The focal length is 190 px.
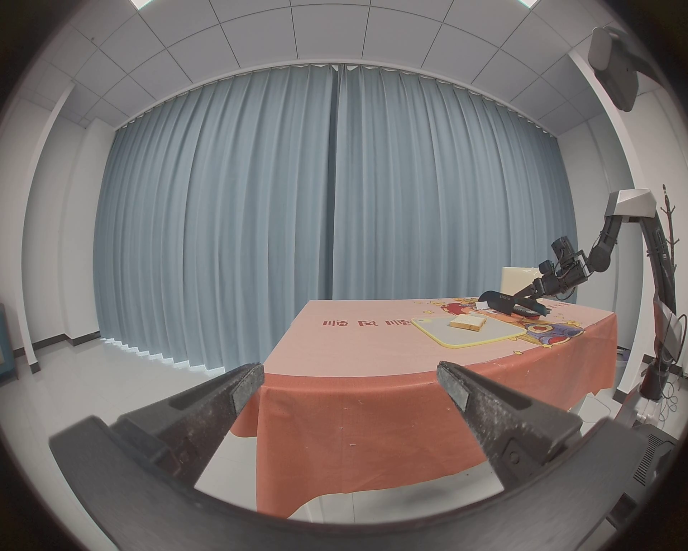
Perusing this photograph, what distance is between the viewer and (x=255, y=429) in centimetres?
20.3

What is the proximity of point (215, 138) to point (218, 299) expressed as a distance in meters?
1.36

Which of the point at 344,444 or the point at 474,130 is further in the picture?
the point at 474,130

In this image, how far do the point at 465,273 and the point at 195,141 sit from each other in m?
2.57

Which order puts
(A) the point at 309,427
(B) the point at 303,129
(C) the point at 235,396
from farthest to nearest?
(B) the point at 303,129, (A) the point at 309,427, (C) the point at 235,396

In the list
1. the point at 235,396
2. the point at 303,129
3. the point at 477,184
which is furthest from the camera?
the point at 477,184

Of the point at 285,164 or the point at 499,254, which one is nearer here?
the point at 285,164

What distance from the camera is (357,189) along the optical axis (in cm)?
127.0

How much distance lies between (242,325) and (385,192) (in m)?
1.45

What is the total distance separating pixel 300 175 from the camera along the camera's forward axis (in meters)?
1.22

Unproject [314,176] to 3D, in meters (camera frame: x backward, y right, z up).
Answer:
(-1.218, -0.222, 0.703)

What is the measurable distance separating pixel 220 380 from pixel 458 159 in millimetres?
1888

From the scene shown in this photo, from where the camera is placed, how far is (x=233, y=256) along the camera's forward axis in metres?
1.25

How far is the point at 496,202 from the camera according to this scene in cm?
131.6

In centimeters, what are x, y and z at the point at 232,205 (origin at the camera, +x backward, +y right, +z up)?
(-121.2, -83.9, 52.6)

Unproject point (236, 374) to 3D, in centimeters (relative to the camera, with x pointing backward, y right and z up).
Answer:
(-7.6, -5.3, -4.8)

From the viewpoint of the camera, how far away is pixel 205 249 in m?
1.22

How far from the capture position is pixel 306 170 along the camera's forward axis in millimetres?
1217

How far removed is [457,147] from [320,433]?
6.534ft

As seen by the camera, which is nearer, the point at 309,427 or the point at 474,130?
the point at 309,427

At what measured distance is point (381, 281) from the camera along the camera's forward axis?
1329mm

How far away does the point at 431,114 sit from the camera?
4.091 ft

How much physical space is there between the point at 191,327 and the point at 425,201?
2.15m
